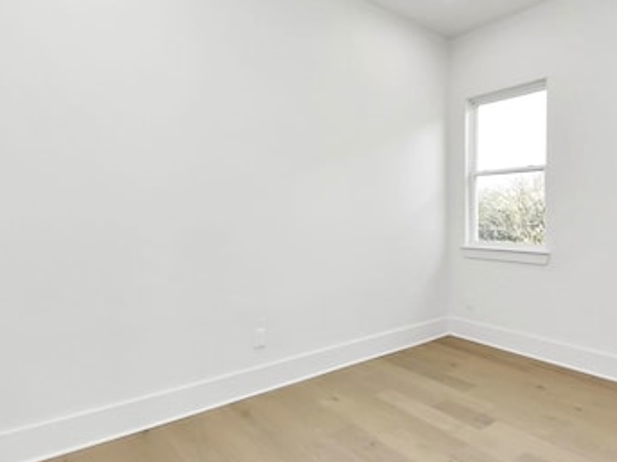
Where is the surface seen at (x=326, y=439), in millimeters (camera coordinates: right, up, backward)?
(131, -1066, -2358)

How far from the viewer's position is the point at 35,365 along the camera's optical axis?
97.8 inches

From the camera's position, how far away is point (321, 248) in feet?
10.8

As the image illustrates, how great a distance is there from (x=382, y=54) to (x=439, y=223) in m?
1.57

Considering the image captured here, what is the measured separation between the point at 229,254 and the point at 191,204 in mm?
382

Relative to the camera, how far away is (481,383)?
2.83 metres

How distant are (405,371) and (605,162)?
2.07 metres

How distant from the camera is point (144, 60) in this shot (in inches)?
104

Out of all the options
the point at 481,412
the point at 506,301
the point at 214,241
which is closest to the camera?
the point at 481,412

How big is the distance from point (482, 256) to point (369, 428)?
1906 mm

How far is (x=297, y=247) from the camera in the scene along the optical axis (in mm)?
3182

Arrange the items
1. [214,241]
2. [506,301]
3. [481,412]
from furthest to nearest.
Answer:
1. [506,301]
2. [214,241]
3. [481,412]

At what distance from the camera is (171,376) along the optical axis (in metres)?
2.79

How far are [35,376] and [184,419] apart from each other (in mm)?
748

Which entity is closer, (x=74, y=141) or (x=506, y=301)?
(x=74, y=141)

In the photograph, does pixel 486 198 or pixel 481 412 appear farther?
pixel 486 198

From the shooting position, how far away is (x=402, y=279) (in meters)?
3.70

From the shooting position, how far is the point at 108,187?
2589mm

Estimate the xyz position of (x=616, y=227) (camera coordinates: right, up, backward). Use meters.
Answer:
(2.12, 0.02, -2.63)

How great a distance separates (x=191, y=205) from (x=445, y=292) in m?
2.40

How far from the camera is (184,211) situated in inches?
110

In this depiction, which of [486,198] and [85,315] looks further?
[486,198]

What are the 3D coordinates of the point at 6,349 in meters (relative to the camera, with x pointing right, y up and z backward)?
(-1.31, -0.53, -2.44)
